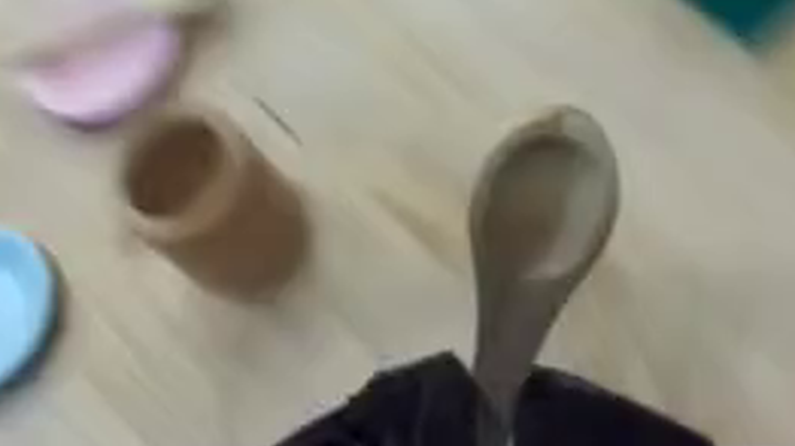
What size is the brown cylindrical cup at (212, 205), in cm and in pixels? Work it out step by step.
True size ~ 8.2 cm
Edge pixels: (140, 133), (286, 279)
Size in pixels = sqrt((286 - 140)**2 + (279 - 133)**2) = 206 px
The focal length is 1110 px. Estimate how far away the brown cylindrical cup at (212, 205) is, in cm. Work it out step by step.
Distance = focal length * true size / size in pixels = 1110 * 8.2 / 206 = 44.2 cm
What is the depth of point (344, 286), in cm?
45.4
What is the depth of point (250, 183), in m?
0.427
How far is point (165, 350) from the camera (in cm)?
46.4
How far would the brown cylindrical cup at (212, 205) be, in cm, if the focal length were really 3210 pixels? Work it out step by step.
Distance = focal length * true size / size in pixels = 3210 * 8.2 / 206 = 127.8 cm
